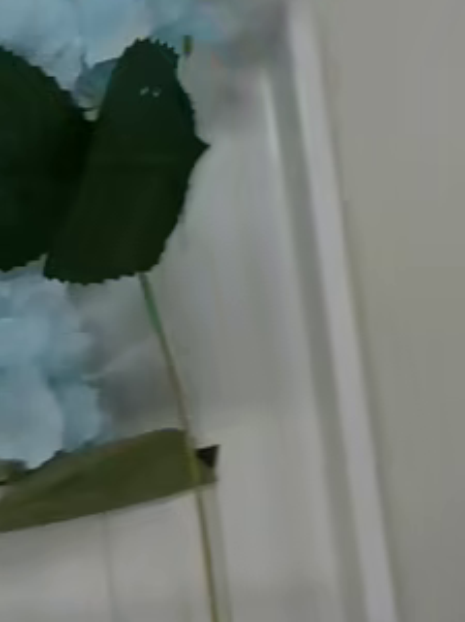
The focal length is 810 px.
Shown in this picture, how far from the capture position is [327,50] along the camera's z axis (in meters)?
0.414

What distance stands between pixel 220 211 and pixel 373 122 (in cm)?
9.1

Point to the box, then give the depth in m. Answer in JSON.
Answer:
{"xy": [346, 352], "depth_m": 0.356}

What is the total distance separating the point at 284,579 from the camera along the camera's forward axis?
0.370 m

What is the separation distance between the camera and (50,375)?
297 millimetres

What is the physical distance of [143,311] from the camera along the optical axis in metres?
0.377

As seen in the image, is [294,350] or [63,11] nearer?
[63,11]

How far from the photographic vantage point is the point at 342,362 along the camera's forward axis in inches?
14.00

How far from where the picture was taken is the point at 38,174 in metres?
0.283

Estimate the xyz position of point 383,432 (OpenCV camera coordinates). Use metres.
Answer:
(0.071, 0.059, 0.392)

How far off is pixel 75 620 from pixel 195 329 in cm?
14.3

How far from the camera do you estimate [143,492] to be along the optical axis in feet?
1.162

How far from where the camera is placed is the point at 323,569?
371mm

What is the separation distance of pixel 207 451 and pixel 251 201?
0.398ft

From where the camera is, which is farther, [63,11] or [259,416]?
[259,416]

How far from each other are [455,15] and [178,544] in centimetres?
29.8

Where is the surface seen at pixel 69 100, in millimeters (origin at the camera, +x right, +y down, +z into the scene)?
(-60, -78, 297)

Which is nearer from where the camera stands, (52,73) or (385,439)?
(52,73)
